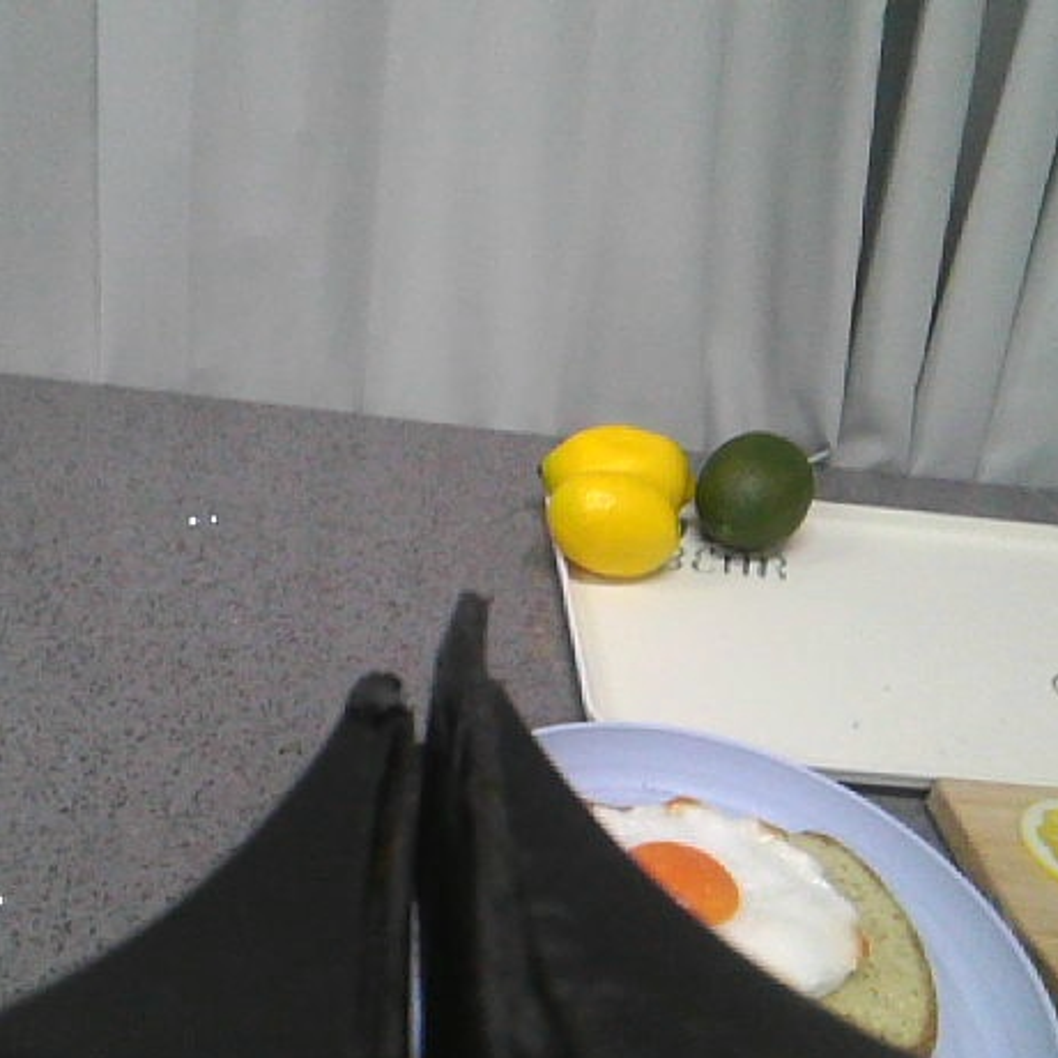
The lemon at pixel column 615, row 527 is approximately 7 centimetres in width.
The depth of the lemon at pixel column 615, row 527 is 61 centimetres.
